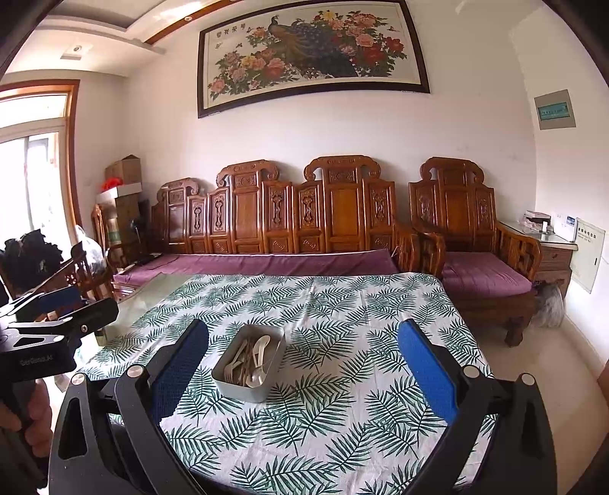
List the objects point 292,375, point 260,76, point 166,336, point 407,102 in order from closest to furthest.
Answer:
point 292,375 → point 166,336 → point 407,102 → point 260,76

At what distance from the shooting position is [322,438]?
0.323 metres

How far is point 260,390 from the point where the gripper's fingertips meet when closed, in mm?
359

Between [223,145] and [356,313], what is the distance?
1.614 meters

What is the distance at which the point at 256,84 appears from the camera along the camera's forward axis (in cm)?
139.5

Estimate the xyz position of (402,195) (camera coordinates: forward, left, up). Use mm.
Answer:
(1476, -682, 424)

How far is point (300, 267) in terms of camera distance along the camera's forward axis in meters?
1.344

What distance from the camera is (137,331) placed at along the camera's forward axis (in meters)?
0.631

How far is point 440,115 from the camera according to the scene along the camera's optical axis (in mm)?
1224

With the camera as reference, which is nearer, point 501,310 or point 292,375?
point 292,375

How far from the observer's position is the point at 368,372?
0.465 m

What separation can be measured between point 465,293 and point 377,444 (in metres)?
0.881

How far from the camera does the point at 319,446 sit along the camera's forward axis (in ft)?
1.006

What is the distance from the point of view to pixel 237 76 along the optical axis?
54.72 inches

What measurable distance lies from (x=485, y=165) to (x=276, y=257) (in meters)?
1.688

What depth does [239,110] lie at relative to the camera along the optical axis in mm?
1512

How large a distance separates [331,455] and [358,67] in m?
1.934

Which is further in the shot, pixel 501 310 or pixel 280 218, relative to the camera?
pixel 280 218

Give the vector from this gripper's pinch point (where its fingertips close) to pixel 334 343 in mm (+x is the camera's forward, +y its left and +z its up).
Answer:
(444, -80, -186)

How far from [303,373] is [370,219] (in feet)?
3.965

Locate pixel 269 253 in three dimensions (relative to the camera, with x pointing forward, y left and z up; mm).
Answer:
(1671, 238, 30)

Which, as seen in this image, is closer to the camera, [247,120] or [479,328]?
[479,328]

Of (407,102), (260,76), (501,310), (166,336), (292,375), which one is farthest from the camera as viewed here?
(260,76)

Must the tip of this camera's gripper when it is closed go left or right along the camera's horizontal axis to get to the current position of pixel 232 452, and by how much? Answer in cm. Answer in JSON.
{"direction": "left", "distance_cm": 12.5}

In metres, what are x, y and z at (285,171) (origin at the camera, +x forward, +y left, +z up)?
(1.605, 0.124, 0.617)

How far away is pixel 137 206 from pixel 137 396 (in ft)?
7.843

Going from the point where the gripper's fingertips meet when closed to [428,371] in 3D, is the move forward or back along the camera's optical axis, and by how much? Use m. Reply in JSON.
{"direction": "back", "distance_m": 0.047}
